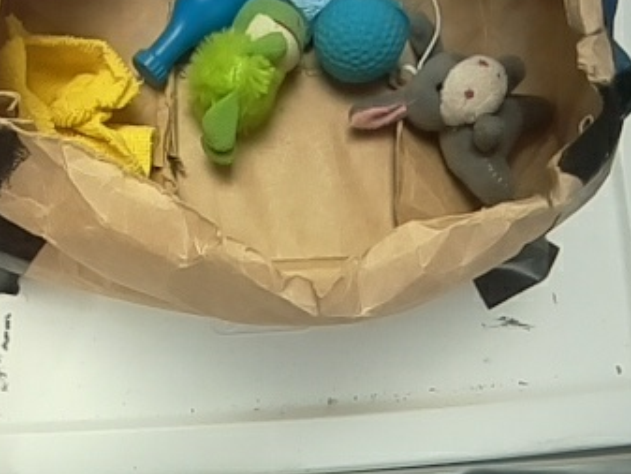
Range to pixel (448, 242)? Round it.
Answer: about 18 cm
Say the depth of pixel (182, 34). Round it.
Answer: about 28 cm
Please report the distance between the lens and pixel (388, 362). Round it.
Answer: about 29 cm
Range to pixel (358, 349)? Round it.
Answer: about 29 cm
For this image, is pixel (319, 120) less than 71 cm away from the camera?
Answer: yes
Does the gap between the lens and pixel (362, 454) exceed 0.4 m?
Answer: no
